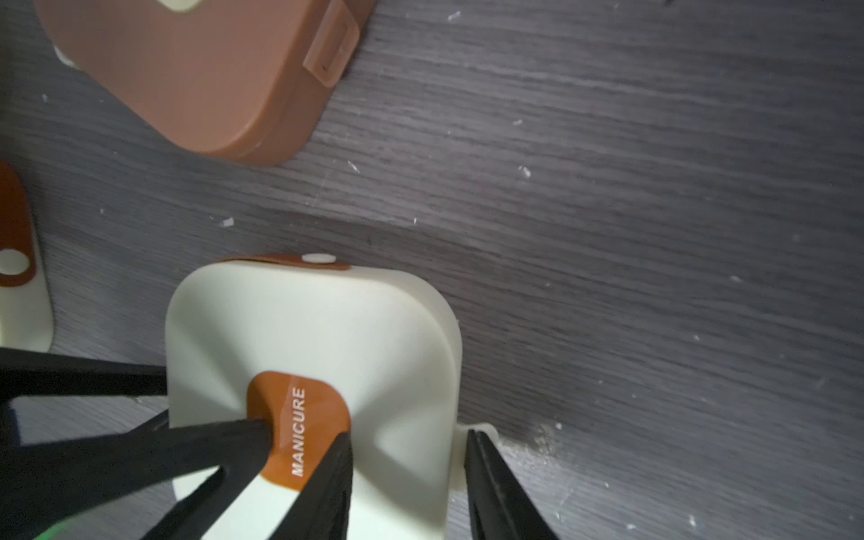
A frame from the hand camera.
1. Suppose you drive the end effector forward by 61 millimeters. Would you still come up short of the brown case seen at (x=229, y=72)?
no
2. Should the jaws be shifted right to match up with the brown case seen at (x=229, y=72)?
no
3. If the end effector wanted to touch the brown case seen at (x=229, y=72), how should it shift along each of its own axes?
59 millimeters to the left, 97 millimeters up, 43 millimeters forward
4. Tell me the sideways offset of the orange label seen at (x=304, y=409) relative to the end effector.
39 millimeters to the left
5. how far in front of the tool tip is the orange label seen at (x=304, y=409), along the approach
approximately 6 millimeters
